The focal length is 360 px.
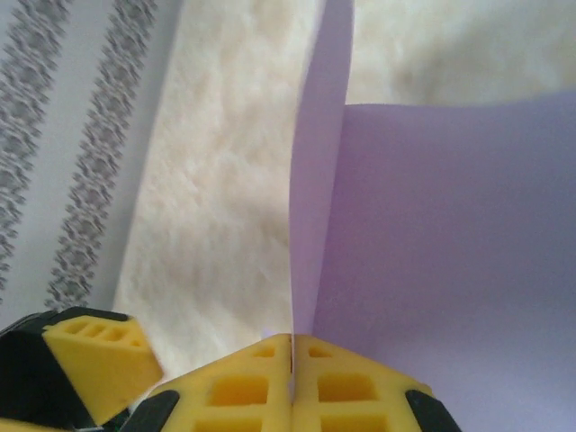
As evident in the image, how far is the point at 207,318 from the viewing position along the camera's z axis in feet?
1.071

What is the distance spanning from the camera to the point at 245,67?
1.191 ft

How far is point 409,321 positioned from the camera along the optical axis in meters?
0.155

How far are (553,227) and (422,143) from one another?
0.213 ft

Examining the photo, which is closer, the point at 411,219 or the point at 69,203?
the point at 411,219

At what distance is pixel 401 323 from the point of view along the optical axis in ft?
0.515

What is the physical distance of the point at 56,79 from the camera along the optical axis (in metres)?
0.614

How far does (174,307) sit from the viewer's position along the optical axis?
0.402m

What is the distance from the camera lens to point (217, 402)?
2.69 inches

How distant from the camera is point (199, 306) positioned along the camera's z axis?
1.135 ft

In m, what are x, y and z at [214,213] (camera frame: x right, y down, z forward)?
(-0.074, -0.006, 0.357)

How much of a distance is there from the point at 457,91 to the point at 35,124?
27.05 inches

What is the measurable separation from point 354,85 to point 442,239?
0.390 ft

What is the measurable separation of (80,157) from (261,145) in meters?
0.500

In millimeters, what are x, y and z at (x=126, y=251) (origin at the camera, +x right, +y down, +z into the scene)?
(-297, 58, 648)

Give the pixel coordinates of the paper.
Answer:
(310, 270)

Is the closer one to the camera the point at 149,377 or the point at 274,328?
the point at 149,377

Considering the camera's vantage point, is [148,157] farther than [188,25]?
Yes
